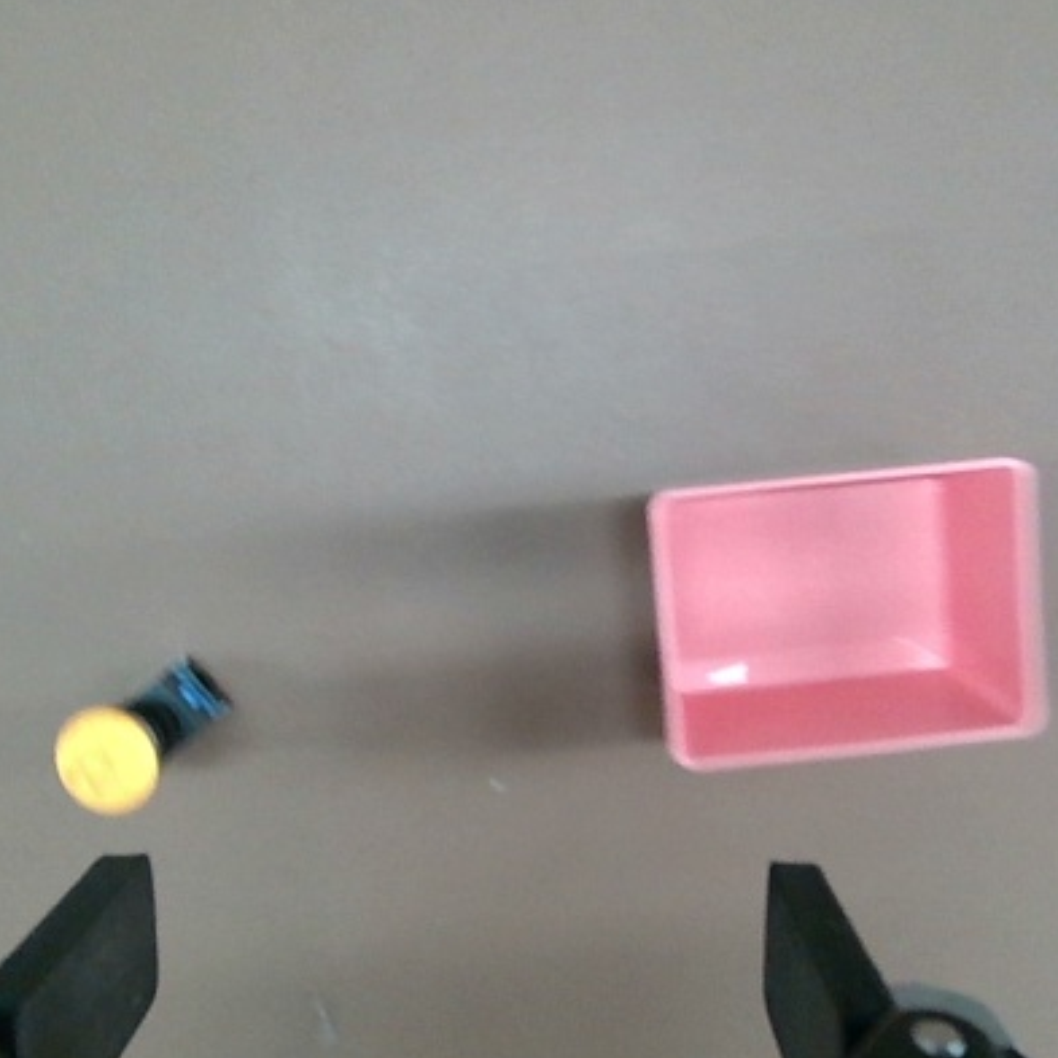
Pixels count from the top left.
[request] In the real world, how wide is the yellow button (centimeters)?
[reply] 4 cm
